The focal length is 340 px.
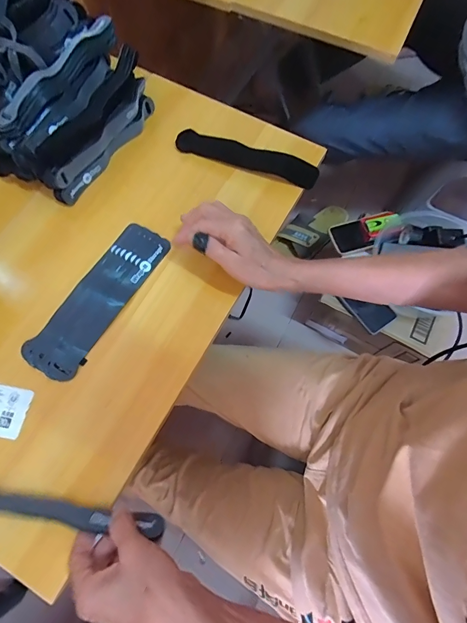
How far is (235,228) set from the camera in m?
0.346

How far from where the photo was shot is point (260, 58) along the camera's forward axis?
110.5cm

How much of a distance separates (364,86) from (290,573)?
4.288 feet

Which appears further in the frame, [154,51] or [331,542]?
[154,51]

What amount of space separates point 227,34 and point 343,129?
0.648 meters

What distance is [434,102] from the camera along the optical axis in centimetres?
69.9

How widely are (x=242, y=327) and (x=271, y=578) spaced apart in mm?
572

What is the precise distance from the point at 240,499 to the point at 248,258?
334mm

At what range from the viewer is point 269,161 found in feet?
1.477

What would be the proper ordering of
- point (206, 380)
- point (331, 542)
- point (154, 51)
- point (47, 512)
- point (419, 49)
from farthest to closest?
1. point (154, 51)
2. point (419, 49)
3. point (206, 380)
4. point (331, 542)
5. point (47, 512)

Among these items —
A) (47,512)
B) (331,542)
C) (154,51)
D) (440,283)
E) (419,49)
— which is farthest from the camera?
(154,51)

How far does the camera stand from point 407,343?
0.727m

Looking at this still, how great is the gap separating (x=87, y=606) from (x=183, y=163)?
485 mm

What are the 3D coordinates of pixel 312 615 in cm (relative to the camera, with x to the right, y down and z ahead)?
(8.8, 34.0, 38.2)

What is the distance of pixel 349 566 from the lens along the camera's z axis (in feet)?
1.155

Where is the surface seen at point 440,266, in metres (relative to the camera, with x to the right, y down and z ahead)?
(0.202, -0.044, 0.334)

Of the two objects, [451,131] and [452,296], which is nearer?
[452,296]

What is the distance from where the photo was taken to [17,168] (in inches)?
16.41

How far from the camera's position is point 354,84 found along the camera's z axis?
1.109 m

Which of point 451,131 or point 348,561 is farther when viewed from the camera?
point 451,131

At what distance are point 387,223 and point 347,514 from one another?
24.88 inches

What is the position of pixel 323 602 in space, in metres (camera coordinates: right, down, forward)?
(0.097, 0.314, 0.368)

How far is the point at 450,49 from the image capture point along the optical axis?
0.776 m
